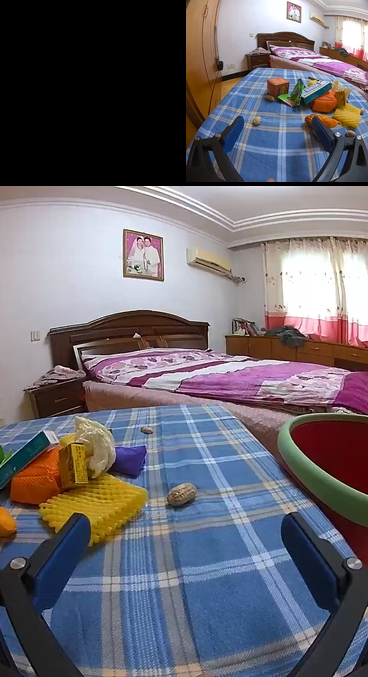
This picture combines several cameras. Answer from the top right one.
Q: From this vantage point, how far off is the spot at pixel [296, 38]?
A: Approximately 85.7 in
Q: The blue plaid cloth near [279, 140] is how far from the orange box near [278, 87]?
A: Approximately 5.1 in
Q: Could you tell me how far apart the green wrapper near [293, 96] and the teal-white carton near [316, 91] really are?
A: Approximately 2.4 in
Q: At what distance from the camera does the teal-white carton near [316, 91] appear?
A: Approximately 7.6 in
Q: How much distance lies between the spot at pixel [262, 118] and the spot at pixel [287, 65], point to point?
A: Approximately 48.3 in
